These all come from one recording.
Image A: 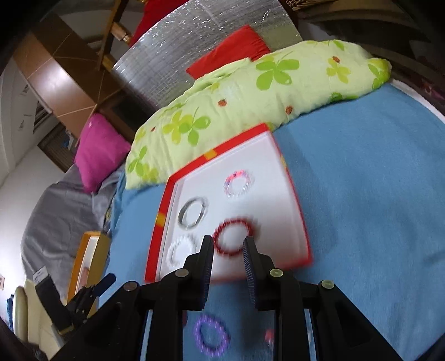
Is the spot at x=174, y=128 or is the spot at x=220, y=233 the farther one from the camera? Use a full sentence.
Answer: Measured from the camera, the farther of the spot at x=174, y=128 and the spot at x=220, y=233 is the spot at x=174, y=128.
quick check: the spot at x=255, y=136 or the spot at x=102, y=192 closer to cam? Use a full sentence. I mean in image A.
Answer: Of the spot at x=255, y=136 and the spot at x=102, y=192, the camera is closer to the spot at x=255, y=136.
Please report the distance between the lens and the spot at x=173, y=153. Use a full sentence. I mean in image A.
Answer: The camera sees the spot at x=173, y=153 at a depth of 41.6 centimetres.
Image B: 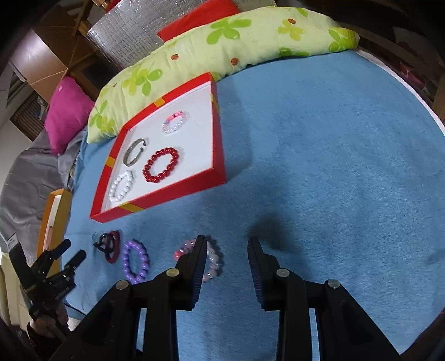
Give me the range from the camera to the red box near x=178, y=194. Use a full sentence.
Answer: The depth of the red box near x=178, y=194 is 19.6 centimetres.
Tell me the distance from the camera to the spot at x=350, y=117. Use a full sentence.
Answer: Looking through the camera, the spot at x=350, y=117 is about 15.3 centimetres away.
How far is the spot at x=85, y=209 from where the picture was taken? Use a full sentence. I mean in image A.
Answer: The camera is separated from the spot at x=85, y=209 by 66.0 centimetres.
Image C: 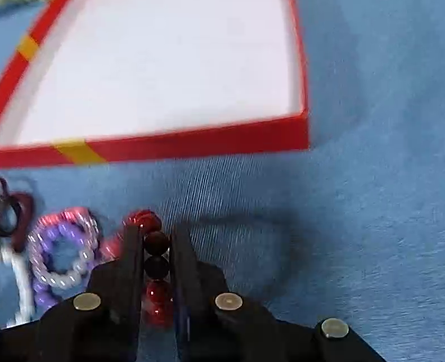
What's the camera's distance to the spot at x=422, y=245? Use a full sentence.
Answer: From the viewpoint of this photo, the spot at x=422, y=245 is 14.4 centimetres away.
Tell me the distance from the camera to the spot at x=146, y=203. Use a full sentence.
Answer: In this image, the depth of the spot at x=146, y=203 is roughly 19.5 centimetres.
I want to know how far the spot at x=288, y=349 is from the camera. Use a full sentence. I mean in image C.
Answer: The depth of the spot at x=288, y=349 is 7.6 centimetres.
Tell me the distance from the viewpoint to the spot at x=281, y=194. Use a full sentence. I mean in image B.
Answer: The camera sees the spot at x=281, y=194 at a depth of 15.2 centimetres.
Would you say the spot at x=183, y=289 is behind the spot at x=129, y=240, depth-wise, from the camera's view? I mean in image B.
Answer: no
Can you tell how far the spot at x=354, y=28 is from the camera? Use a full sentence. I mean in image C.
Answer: Looking through the camera, the spot at x=354, y=28 is about 22.0 centimetres away.
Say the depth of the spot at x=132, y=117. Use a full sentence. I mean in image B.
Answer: In camera coordinates, the spot at x=132, y=117 has a depth of 37.7 centimetres.
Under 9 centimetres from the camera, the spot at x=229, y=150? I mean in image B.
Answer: no
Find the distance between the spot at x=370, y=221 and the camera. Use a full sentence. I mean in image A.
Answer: The camera sees the spot at x=370, y=221 at a depth of 13.8 centimetres.
